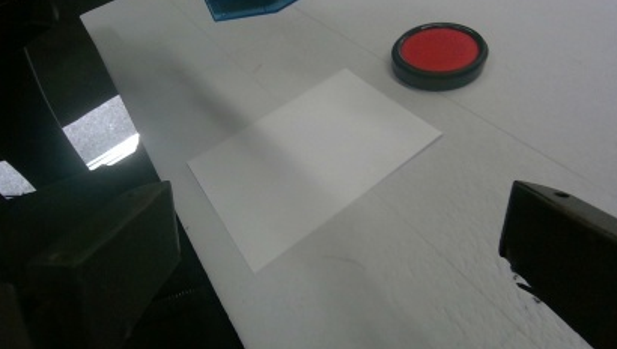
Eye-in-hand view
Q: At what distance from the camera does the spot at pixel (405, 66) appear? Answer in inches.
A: 9.6 in from the camera.
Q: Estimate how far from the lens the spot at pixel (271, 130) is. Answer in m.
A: 0.246 m from the camera.
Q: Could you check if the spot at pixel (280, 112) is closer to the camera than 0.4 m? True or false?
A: True
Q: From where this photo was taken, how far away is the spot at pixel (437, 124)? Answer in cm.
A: It's roughly 22.1 cm from the lens.
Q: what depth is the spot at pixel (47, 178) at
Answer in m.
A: Depth: 0.409 m.
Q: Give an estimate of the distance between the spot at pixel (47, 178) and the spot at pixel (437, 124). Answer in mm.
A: It comes to 459 mm.
